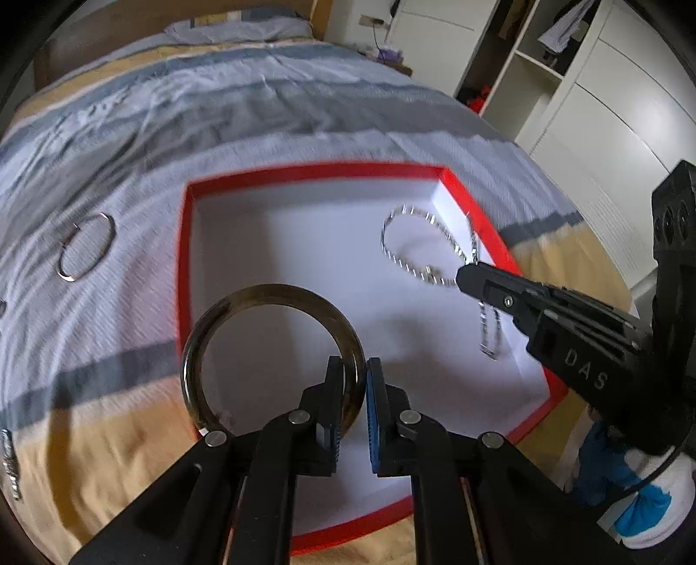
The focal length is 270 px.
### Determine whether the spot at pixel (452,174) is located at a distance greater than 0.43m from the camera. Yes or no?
No

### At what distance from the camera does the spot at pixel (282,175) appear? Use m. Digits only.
0.163

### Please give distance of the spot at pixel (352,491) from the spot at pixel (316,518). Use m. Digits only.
0.024

